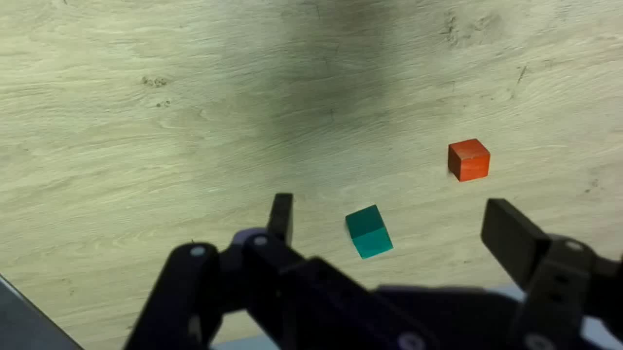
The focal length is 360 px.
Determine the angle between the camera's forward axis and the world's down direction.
approximately 38°
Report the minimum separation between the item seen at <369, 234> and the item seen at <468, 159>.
approximately 0.12 metres
